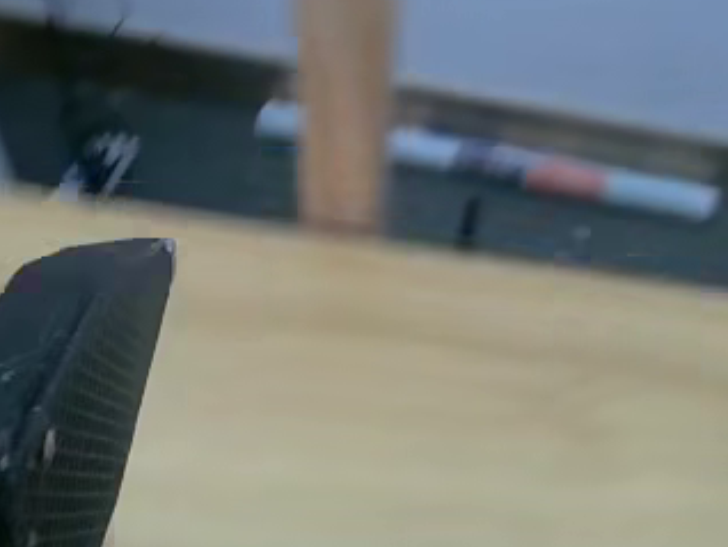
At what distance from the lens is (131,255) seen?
94 mm

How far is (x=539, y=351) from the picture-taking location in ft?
0.77

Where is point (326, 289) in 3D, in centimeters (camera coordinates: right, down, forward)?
(-1.0, 0.4, 24.7)

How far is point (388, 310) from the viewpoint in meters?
0.24

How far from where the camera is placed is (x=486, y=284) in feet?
0.81

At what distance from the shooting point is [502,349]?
0.23m

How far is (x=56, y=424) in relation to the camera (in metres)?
0.07

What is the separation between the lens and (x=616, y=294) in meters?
0.24

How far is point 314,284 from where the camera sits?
0.25 metres

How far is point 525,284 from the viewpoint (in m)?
0.24
